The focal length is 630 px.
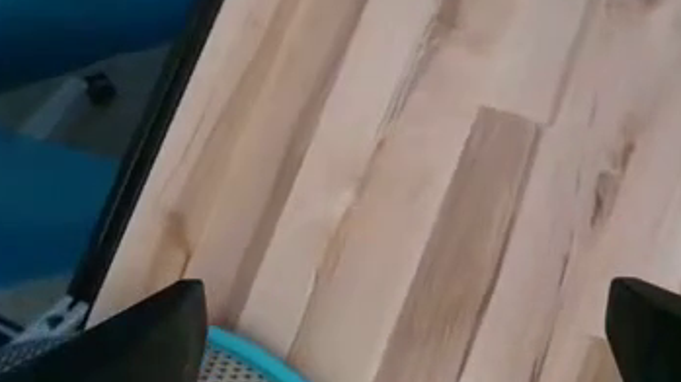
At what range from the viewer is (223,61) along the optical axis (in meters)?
0.418

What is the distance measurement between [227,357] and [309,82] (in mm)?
173

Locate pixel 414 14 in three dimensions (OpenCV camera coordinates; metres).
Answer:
(0.046, -0.109, 0.390)

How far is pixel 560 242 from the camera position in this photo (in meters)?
0.343

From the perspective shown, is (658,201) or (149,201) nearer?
(658,201)

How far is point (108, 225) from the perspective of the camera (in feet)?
1.376

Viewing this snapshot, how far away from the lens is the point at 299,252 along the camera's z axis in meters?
0.380

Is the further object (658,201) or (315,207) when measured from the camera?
(315,207)

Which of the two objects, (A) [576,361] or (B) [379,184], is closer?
(A) [576,361]

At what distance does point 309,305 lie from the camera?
0.373 m

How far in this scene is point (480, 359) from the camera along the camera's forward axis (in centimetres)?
34.3

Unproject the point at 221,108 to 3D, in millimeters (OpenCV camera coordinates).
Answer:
(-76, -54, 412)

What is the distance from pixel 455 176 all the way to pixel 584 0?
12.7cm

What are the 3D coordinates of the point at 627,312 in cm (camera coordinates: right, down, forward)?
(4.6, 2.0, 10.0)

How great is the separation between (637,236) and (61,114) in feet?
3.883

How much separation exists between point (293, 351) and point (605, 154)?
8.24 inches

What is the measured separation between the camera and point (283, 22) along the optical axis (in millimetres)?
412

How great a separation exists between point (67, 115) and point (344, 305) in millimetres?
1066

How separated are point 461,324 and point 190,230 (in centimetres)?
17.7

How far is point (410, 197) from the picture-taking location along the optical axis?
0.369 metres

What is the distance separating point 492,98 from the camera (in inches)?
14.46
